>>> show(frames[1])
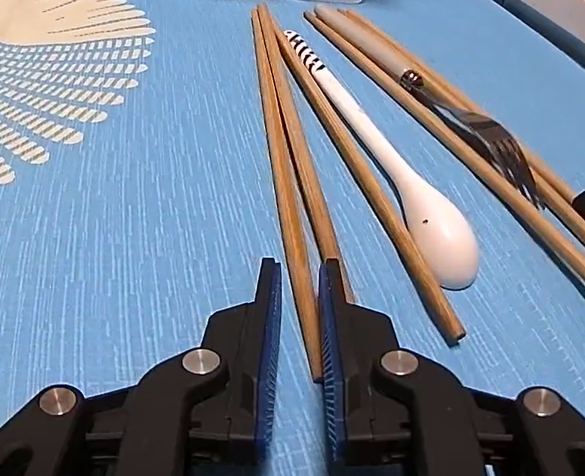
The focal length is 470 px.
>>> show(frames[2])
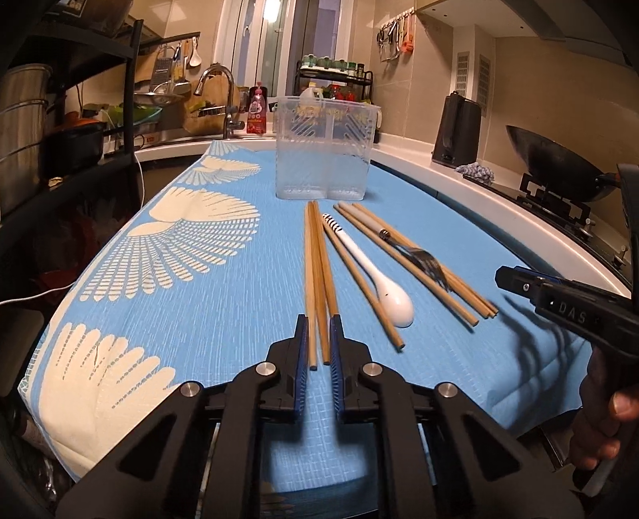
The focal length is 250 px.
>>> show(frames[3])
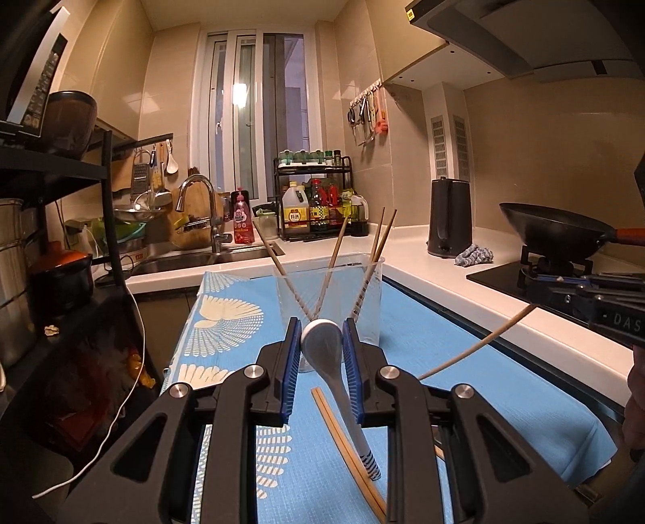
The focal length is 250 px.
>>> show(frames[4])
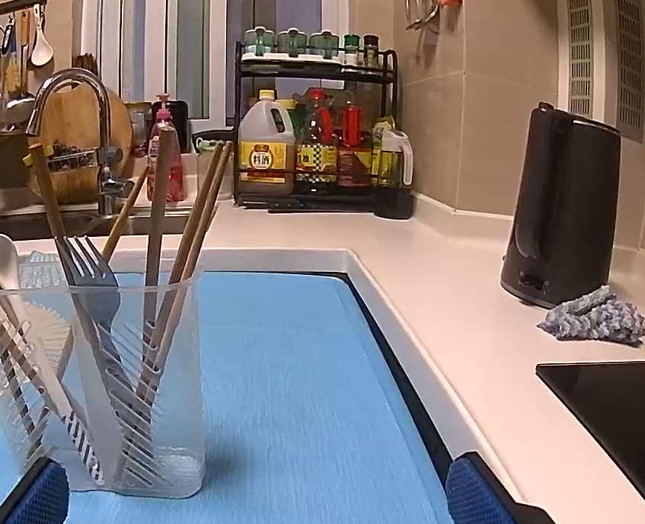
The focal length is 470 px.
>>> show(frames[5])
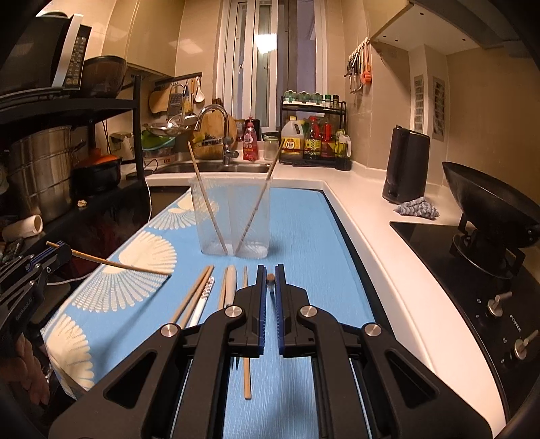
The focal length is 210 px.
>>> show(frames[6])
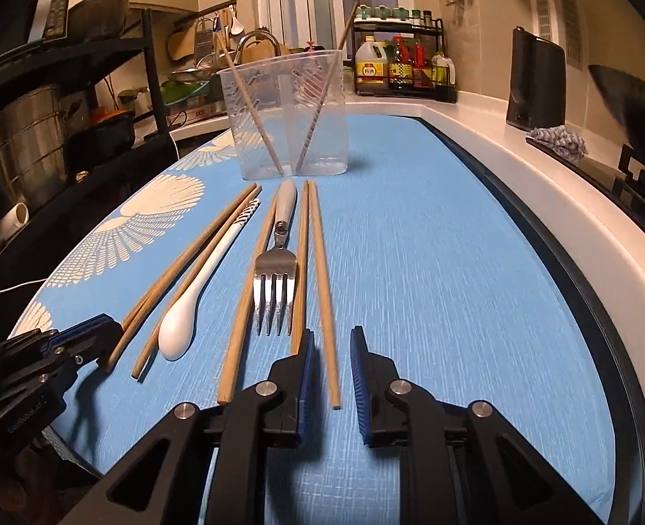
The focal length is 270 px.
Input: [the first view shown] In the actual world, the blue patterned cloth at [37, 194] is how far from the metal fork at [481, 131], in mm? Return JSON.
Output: {"result_mm": 181}
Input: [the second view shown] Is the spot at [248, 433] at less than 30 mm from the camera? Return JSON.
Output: {"result": false}
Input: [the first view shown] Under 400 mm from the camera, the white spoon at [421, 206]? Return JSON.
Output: {"result": true}
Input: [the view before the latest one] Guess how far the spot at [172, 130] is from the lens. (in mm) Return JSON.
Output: {"result_mm": 1080}
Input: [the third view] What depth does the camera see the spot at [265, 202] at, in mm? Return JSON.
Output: {"result_mm": 1365}
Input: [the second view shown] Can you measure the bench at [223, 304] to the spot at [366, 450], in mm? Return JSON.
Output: {"result_mm": 125}
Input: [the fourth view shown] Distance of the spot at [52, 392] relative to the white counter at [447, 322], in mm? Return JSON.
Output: {"result_mm": 377}
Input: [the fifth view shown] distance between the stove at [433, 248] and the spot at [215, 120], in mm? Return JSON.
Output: {"result_mm": 1344}
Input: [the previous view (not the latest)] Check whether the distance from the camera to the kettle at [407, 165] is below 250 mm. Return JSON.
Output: {"result": false}
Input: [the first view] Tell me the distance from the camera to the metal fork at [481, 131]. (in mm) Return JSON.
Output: {"result_mm": 190}
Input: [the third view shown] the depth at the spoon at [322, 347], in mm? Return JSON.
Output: {"result_mm": 121}
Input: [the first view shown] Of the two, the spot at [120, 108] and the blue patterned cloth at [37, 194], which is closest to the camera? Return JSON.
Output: {"result": "blue patterned cloth at [37, 194]"}
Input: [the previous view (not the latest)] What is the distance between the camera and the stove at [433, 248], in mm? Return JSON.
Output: {"result_mm": 326}
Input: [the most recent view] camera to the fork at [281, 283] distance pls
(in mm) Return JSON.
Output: {"result_mm": 151}
